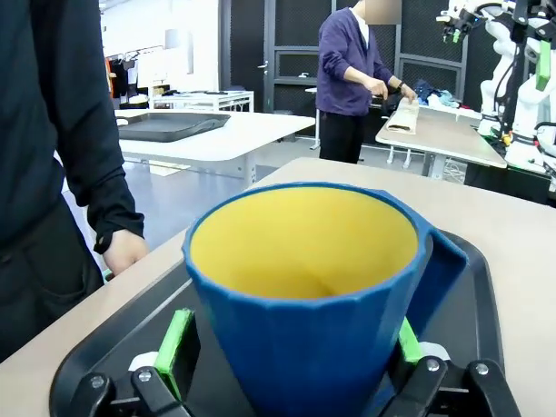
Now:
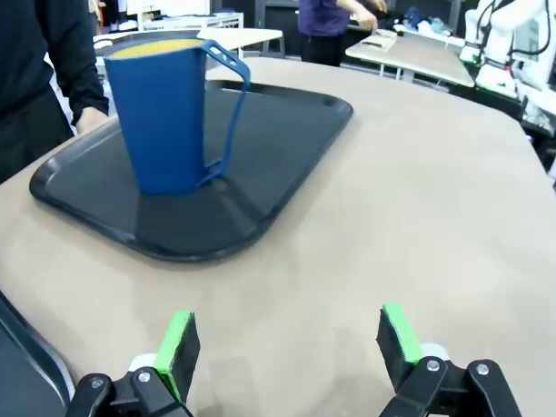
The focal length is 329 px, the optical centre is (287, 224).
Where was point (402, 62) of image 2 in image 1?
[433, 146]
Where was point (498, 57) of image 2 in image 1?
[526, 132]
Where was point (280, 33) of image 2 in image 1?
[312, 120]
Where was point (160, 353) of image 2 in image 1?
on the gripper
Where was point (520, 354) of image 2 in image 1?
out of view
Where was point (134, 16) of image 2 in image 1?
[145, 90]
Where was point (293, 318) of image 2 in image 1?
out of view
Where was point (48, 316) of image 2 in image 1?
out of view
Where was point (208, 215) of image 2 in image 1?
out of view
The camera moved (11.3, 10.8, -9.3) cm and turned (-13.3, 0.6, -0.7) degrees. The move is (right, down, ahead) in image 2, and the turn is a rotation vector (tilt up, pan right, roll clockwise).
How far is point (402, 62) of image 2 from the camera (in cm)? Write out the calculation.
Same point in image 1: (433, 146)
Lens distortion: too large to triangulate
Estimated depth ≈ 130.4 cm
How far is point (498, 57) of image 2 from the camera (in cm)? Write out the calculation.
Same point in image 1: (526, 132)
Lens distortion: too large to triangulate
Estimated depth ≈ 117.4 cm
